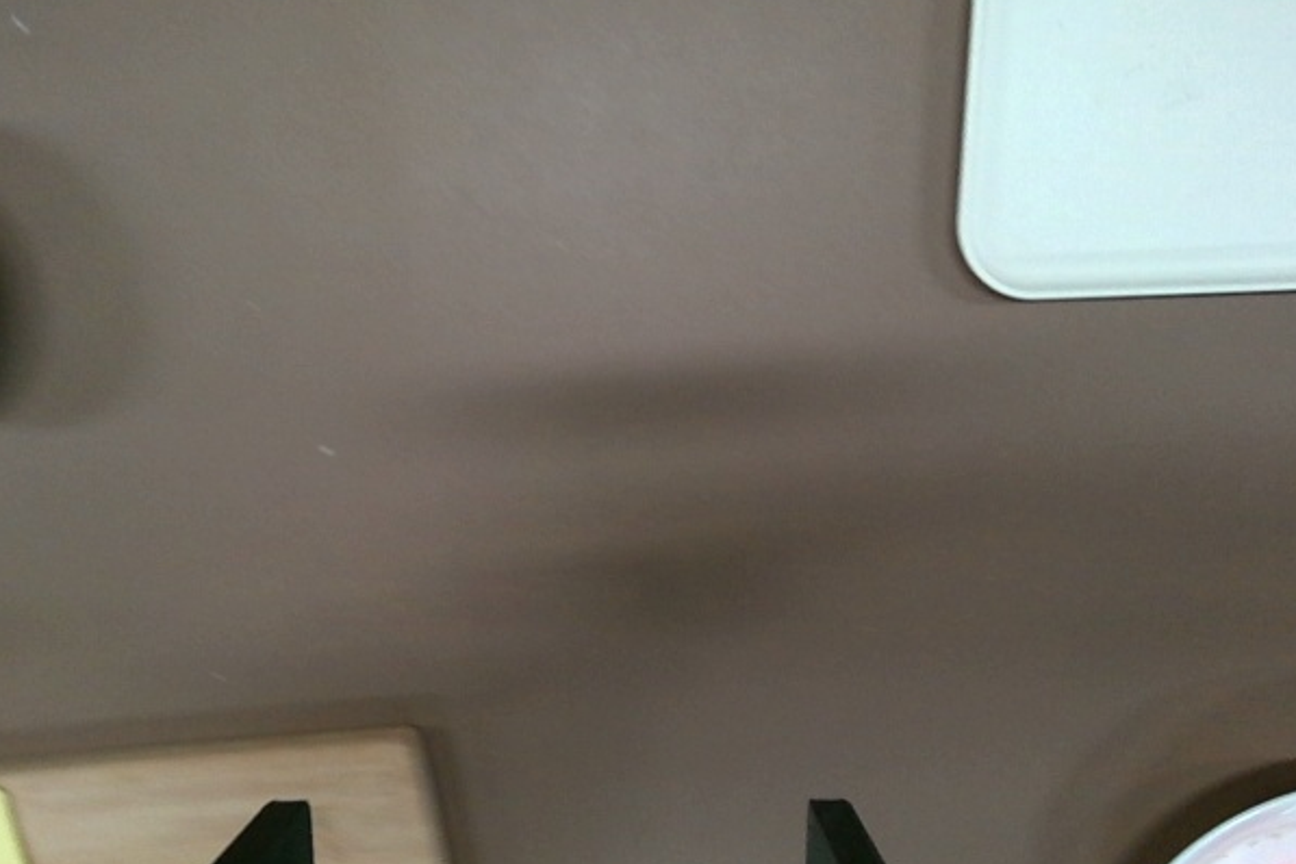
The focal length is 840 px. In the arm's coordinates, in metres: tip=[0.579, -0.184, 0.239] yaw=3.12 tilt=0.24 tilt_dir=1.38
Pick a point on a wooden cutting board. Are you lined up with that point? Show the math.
Wooden cutting board: at (122, 830)
Where the gripper would land: (613, 467)
Gap right in the picture ≈ -0.268 m
Gap up in the picture ≈ -0.195 m
Picture right, in the arm's axes = (cos(yaw), sin(yaw)) = (cos(3.12), sin(3.12)) = (-1.000, 0.022)
Picture up, in the arm's axes = (-sin(yaw), cos(yaw)) = (-0.022, -1.000)
Move = gap right * picture right + gap up * picture up = -0.268 * (-1.000, 0.022) + (-0.195) * (-0.022, -1.000) = (0.272, 0.189) m
Goal = tip + move = (0.579, -0.184) + (0.272, 0.189) = (0.851, 0.005) m
Length of the move = sqrt(0.272^2 + 0.189^2) = 0.331 m
Lined up (within 0.02 m)? 0.331 >= 0.02, so no
